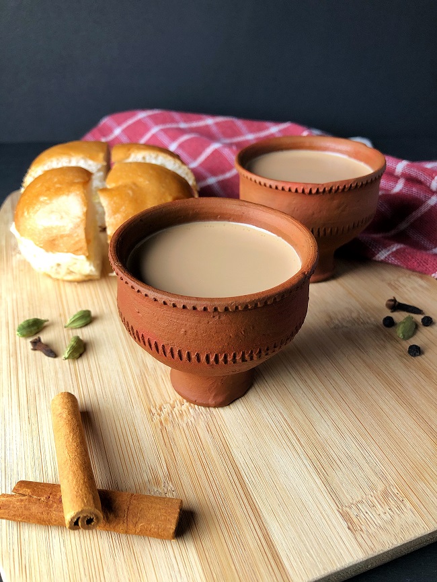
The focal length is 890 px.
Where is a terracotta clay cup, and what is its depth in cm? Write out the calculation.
Position in the image: (212, 323)
Endpoints: (202, 198), (222, 404)
Span in the image = sqrt((222 - 202)^2 + (404 - 198)^2) = 207 px
Physical span ≈ 7.7 cm
Depth = focal length * physical span / span in the image = 890 * 7.7 / 207 = 33.1 cm
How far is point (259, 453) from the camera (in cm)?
34.8
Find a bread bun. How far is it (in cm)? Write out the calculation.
Position in the image: (59, 225)
Endpoints: (50, 170), (70, 280)
Span in the image = sqrt((70 - 50)^2 + (280 - 170)^2) = 112 px
Physical span ≈ 5.5 cm
Depth = focal length * physical span / span in the image = 890 * 5.5 / 112 = 43.7 cm
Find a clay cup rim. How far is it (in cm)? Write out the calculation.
Position in the image: (214, 214)
Endpoints: (111, 244), (316, 252)
Span in the image = sqrt((316 - 111)^2 + (252 - 244)^2) = 205 px
Physical span ≈ 8.3 cm
Depth = focal length * physical span / span in the image = 890 * 8.3 / 205 = 36.0 cm
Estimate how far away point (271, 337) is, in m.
0.33
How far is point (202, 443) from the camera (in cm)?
35.2
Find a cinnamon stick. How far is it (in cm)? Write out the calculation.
Position in the image: (74, 466)
Endpoints: (61, 392), (85, 529)
Span in the image = sqrt((85 - 61)^2 + (529 - 392)^2) = 139 px
Physical span ≈ 5.1 cm
Depth = focal length * physical span / span in the image = 890 * 5.1 / 139 = 32.7 cm
